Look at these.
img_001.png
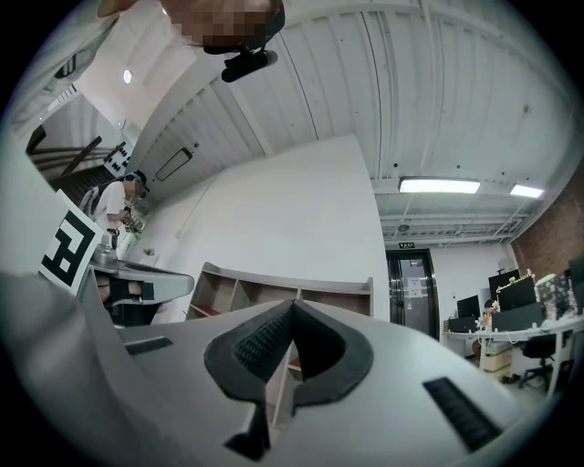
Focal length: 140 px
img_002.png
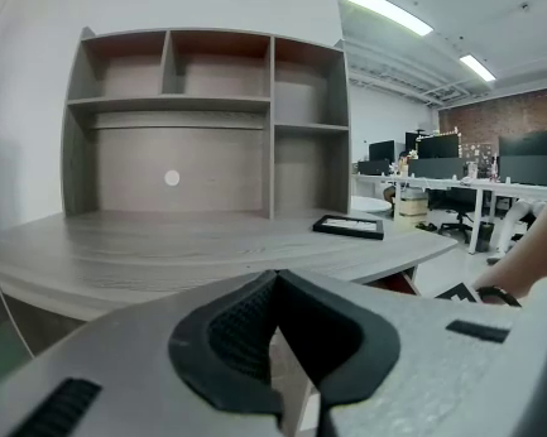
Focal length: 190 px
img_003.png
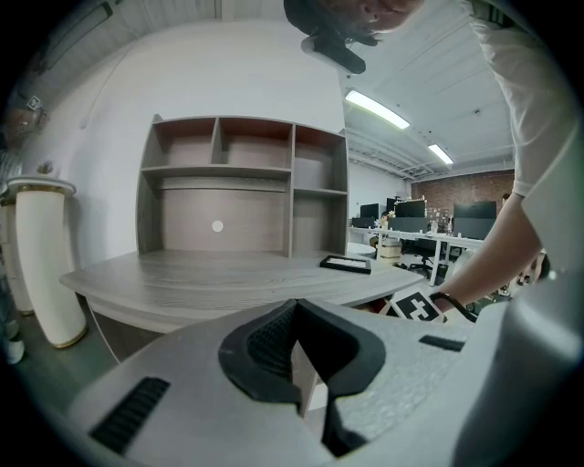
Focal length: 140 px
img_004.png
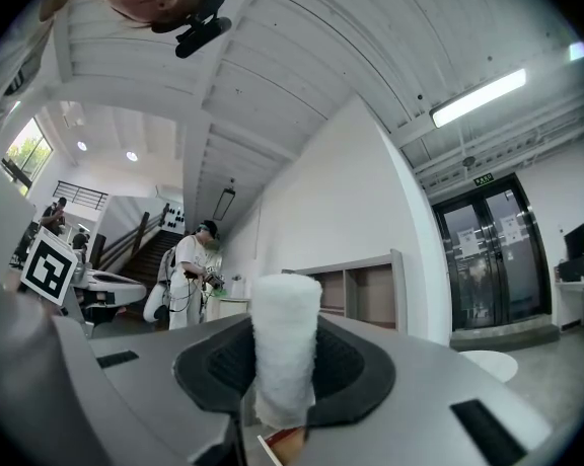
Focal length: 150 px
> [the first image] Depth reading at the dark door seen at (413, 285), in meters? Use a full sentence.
Seen from the camera, the dark door seen at (413, 285) lies at a depth of 2.37 m.
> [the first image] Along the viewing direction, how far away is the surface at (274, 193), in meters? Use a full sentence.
From the look of it, the surface at (274, 193) is 1.11 m from the camera.
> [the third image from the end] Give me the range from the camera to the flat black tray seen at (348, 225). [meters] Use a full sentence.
The distance from the camera to the flat black tray seen at (348, 225) is 0.44 m.
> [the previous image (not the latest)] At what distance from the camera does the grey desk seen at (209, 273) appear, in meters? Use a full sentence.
The camera is separated from the grey desk seen at (209, 273) by 0.32 m.
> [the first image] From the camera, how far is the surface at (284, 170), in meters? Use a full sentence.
The surface at (284, 170) lies at roughly 1.26 m from the camera.
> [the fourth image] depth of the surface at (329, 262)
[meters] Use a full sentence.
Seen from the camera, the surface at (329, 262) lies at a depth of 1.04 m.
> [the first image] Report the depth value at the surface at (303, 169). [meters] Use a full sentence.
The camera sees the surface at (303, 169) at a depth of 1.16 m.
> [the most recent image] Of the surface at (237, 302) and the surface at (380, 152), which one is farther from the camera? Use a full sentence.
When the surface at (380, 152) and the surface at (237, 302) are compared by camera distance, the farther is the surface at (237, 302).
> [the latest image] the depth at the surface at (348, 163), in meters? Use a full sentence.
From the lens, the surface at (348, 163) is about 1.10 m away.
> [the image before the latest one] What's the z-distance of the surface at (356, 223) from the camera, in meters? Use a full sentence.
Along the camera's viewing axis, the surface at (356, 223) is 3.40 m out.
